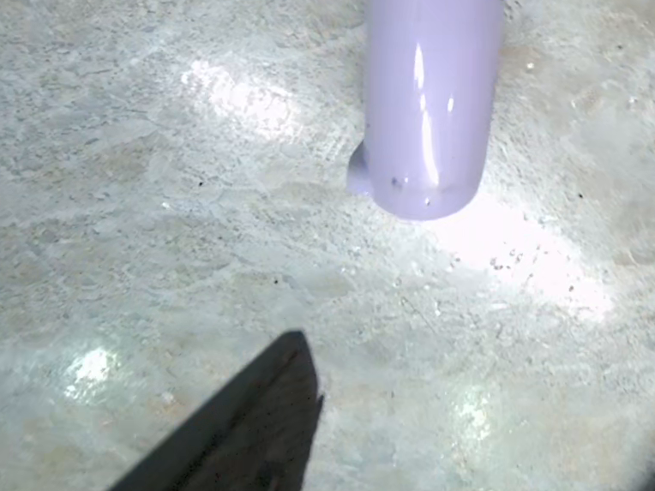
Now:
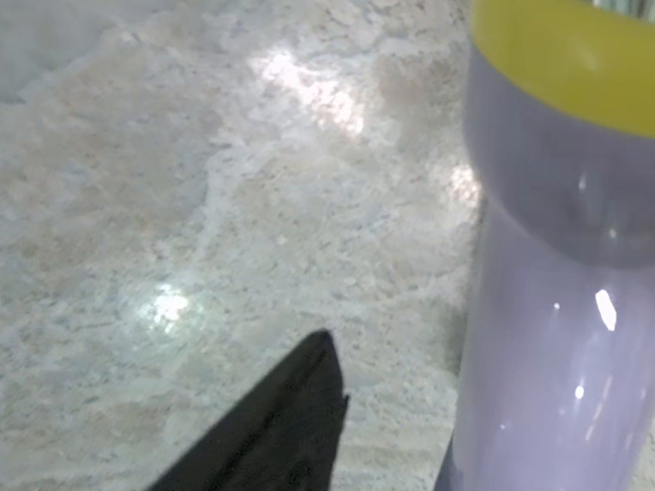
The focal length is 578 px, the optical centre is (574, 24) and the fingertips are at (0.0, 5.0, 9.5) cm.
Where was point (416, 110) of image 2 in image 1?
out of view
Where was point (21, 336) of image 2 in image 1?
[41, 82]
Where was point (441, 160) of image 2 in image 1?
out of view
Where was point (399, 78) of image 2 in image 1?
out of view
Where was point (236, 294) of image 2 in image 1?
[205, 43]
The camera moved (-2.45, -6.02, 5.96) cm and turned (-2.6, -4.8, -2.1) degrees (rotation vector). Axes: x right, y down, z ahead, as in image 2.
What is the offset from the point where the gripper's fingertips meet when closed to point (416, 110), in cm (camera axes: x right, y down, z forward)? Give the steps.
Match in image 1: out of view, so can't triangulate
Depth by eye ≈ 10.9 cm
Right of the camera = (x − centre x) × depth ÷ focal length = (416 − 574) × 10.9 ÷ 578 = -3.0 cm
Down from the camera = (y − centre y) × depth ÷ focal length = (110 − 24) × 10.9 ÷ 578 = 1.6 cm
From the fingertips = (right, down, depth) − fingertips = (-3.0, 1.6, 10.9) − (0.0, 5.0, 9.5) = (-3.0, -3.4, 1.4) cm
Would closing now pinch that exact spot? no
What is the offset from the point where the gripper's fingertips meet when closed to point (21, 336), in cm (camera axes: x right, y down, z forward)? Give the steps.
Match in image 1: (41, 82)
Lens distortion: small
Corrected for the turn = (41, 82) rotated by (2.6, 4.8, 2.1) degrees = (124, 35)
Disparity in y = 35 − 336 = -301 px
Pixels from centre = 35 − 24 = 11 px
Depth = (focal length × move down − pixels from centre × move ahead) ÷ disparity = (578 × (-6.02) − 11 × 5.96) ÷ (-301) = (-3479.56 − 65.56) ÷ (-301) = -3545.12 ÷ (-301) = 11.8 cm
Right of the camera ≈ -11.4 cm
Down from the camera ≈ 6.0 cm
From the fingertips = (right, down, depth) − fingertips = (-11.4, 6.0, 11.8) − (0.0, 5.0, 9.5) = (-11.4, 1.0, 2.3) cm
Would closing now pinch that exact spot? no
